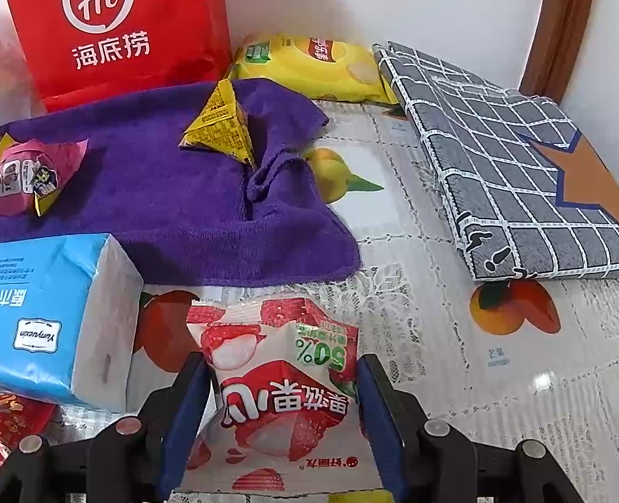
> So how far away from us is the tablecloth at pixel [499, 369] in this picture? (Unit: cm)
17.4 centimetres.
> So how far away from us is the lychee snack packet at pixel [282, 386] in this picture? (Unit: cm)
9.1 centimetres.
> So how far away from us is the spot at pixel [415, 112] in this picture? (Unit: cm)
26.6 centimetres.
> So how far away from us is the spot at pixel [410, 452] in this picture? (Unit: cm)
6.5 centimetres.
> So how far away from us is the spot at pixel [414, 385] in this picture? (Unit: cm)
16.8 centimetres.
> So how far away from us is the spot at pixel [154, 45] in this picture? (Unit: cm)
26.4 centimetres.
